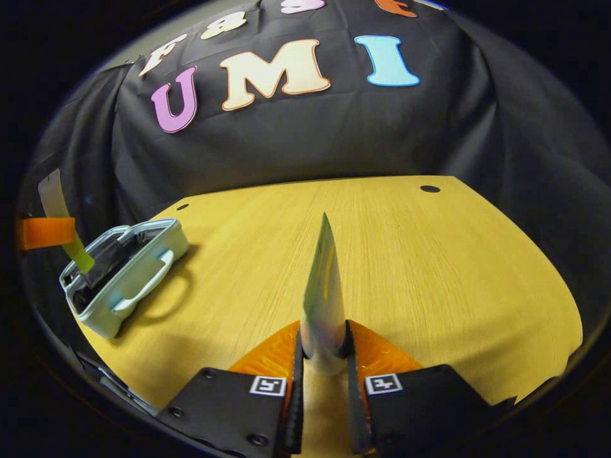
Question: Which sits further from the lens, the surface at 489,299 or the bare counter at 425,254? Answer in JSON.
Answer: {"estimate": "bare counter at 425,254"}

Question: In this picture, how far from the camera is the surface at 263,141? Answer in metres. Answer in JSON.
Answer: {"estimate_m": 0.619}

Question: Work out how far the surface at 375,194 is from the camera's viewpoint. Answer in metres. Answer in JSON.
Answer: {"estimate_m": 0.498}

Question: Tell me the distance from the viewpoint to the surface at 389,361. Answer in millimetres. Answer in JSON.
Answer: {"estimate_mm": 80}

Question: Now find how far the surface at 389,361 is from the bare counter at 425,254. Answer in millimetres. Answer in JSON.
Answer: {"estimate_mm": 243}

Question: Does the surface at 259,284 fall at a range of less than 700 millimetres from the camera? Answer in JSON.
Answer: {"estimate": true}

